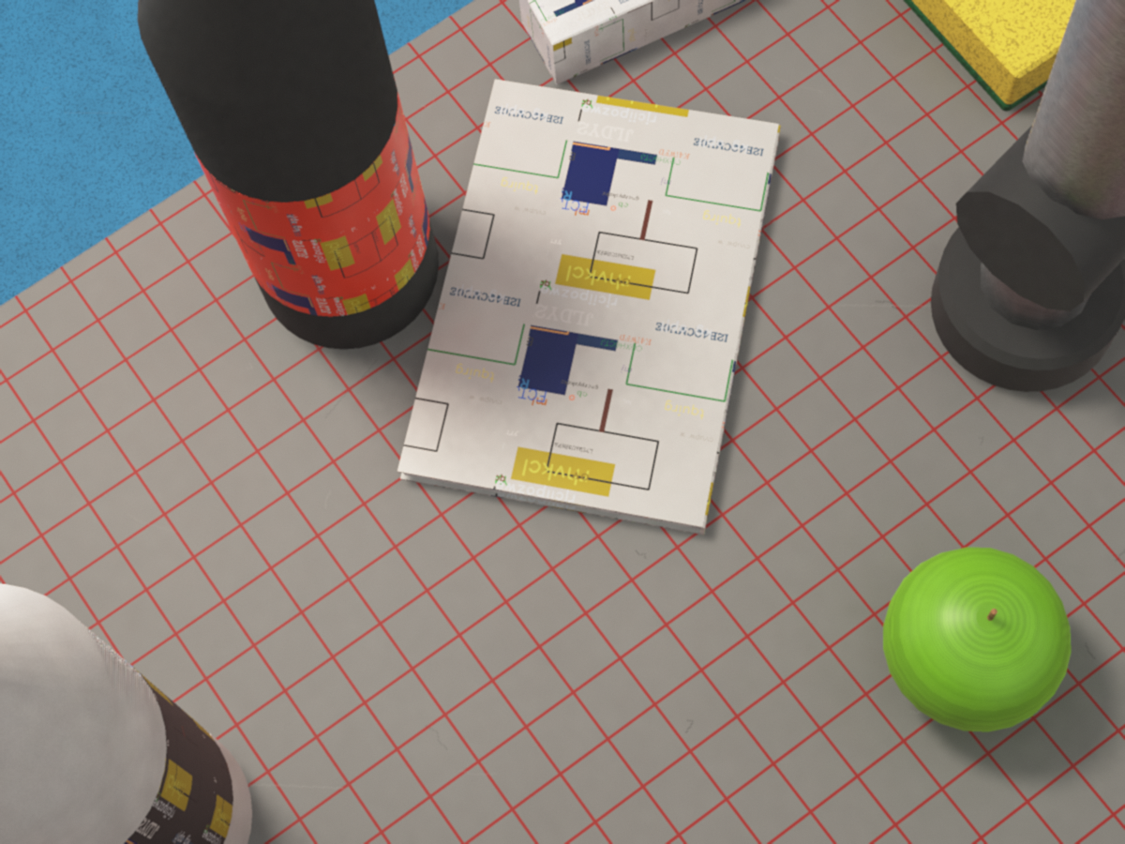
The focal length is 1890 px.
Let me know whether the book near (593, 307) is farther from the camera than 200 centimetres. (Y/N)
N.
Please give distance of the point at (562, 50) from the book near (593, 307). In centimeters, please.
13
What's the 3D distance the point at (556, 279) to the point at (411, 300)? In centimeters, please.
7
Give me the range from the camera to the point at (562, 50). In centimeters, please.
92
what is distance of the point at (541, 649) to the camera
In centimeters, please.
85
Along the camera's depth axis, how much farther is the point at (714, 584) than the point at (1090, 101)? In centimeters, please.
18
